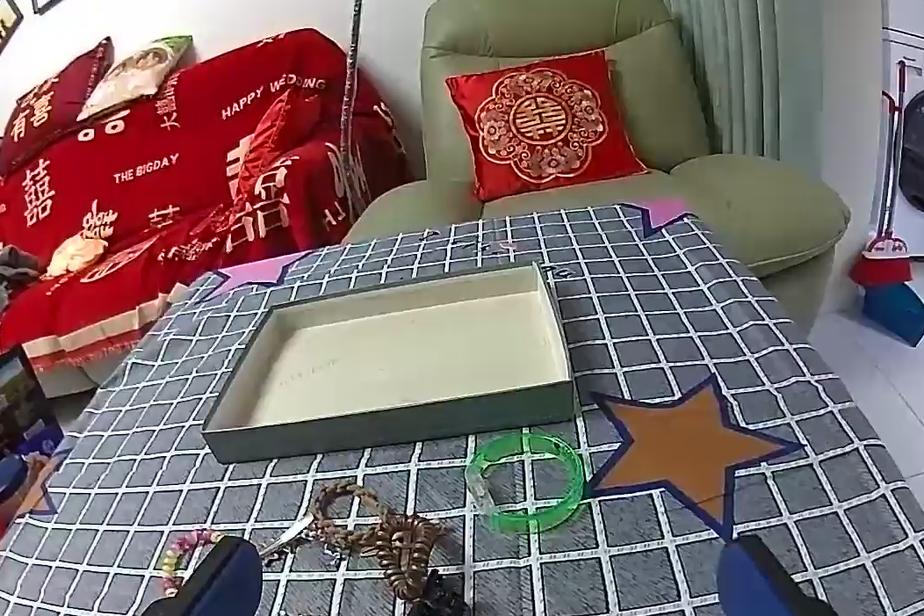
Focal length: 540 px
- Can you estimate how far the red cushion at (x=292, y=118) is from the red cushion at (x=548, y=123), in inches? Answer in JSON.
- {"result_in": 25.3}
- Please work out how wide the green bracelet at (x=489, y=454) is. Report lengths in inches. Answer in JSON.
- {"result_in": 3.1}
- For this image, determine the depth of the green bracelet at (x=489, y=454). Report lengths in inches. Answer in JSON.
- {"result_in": 14.7}
